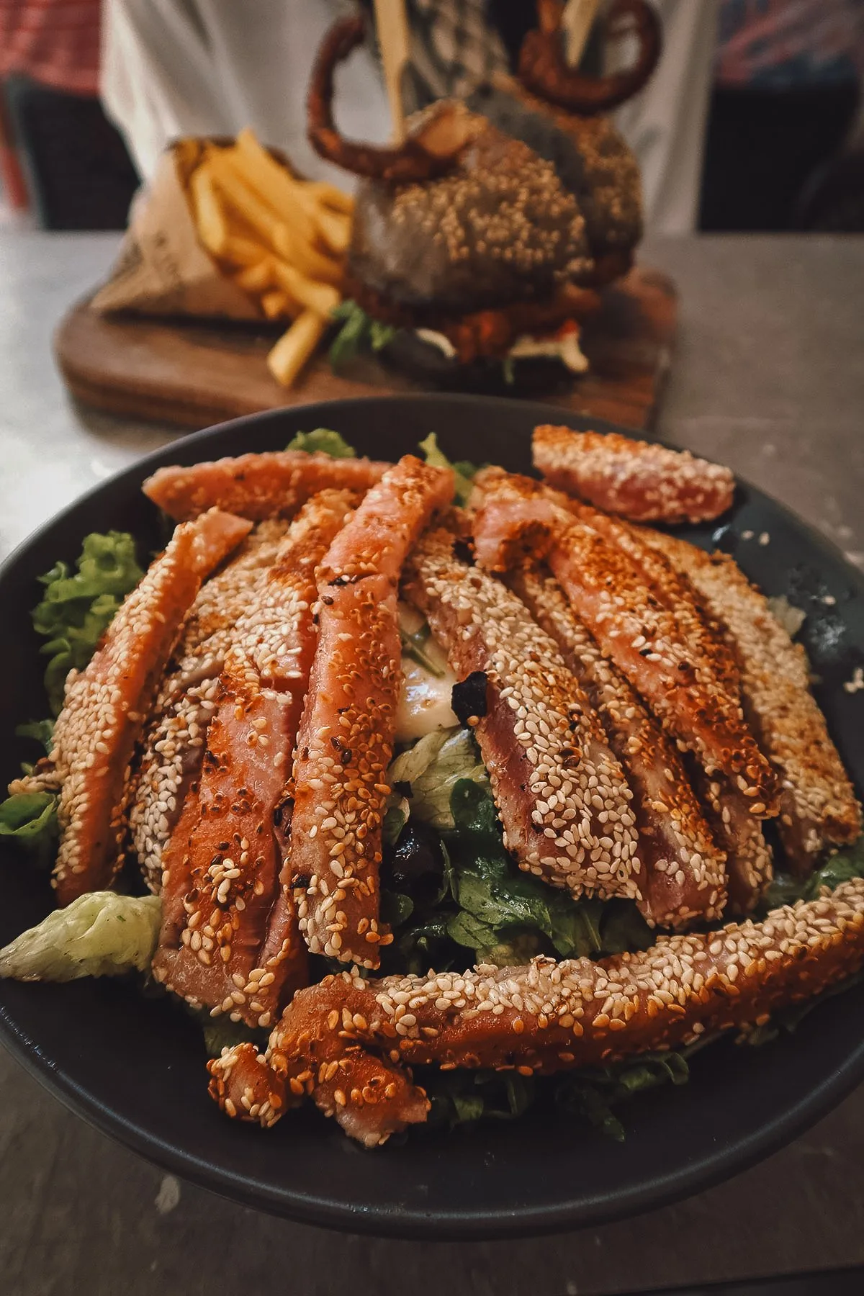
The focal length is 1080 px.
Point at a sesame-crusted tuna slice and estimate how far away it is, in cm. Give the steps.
Location: (246, 798)
Edge pixels: (212, 1012), (316, 495)
Size in the image = √((316 − 212)² + (1012 − 495)²) = 527 px
True size ≈ 12.5 cm
Depth = focal length × true size ÷ size in the image = 1080 × 12.5 ÷ 527 = 25.6 cm
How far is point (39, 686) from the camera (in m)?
0.295
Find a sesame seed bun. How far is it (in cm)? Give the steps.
Location: (470, 232)
Edge pixels: (348, 253), (579, 212)
Size in the image = √((579 − 348)² + (253 − 212)²) = 235 px
True size ≈ 8.8 cm
Depth = focal length × true size ÷ size in the image = 1080 × 8.8 ÷ 235 = 40.4 cm
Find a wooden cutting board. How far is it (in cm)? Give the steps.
Location: (246, 387)
Edge pixels: (65, 371), (666, 356)
Size in the image = √((666 − 65)² + (371 − 356)²) = 601 px
True size ≈ 25.4 cm
Depth = focal length × true size ÷ size in the image = 1080 × 25.4 ÷ 601 = 45.6 cm
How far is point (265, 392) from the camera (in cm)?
44.0
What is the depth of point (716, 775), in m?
0.275
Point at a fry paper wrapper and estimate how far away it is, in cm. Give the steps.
Location: (170, 254)
Edge pixels: (163, 153), (178, 314)
Size in the image = √((178 − 163)² + (314 − 153)²) = 162 px
True size ≈ 6.9 cm
Depth = focal length × true size ÷ size in the image = 1080 × 6.9 ÷ 162 = 46.0 cm
